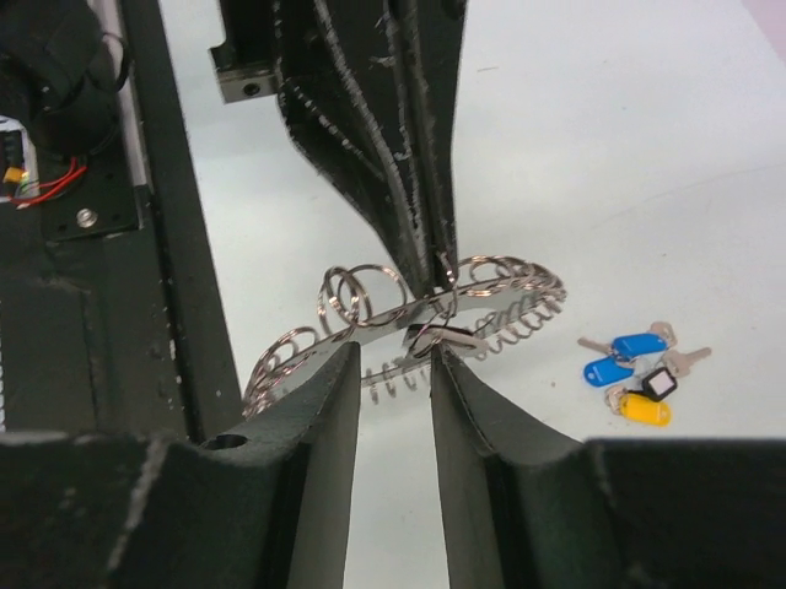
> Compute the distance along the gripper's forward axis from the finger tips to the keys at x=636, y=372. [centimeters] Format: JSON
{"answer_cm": 13.1}
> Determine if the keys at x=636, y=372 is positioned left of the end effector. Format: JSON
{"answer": false}
